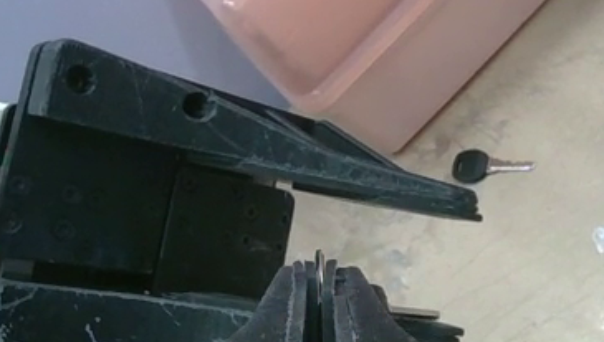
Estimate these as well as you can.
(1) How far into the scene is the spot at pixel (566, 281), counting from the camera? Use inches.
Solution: roughly 17.8 in
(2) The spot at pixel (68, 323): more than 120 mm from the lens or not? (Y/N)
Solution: Y
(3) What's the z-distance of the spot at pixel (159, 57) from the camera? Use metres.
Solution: roughly 0.669 m
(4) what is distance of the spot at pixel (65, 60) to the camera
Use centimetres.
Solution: roughly 19.1 cm
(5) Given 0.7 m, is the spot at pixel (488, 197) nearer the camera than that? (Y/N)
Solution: Y
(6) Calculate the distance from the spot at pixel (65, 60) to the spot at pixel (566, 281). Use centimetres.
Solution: roughly 36.2 cm
